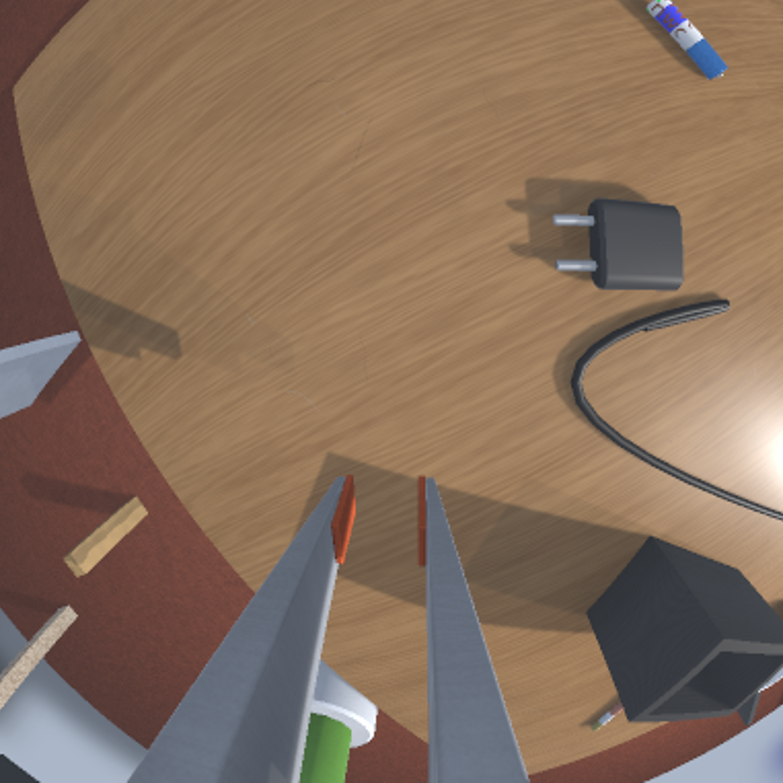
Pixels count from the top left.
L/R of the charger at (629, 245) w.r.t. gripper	Right
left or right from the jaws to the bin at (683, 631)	Right
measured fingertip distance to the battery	252 millimetres
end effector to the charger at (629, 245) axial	42 millimetres
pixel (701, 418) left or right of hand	Right
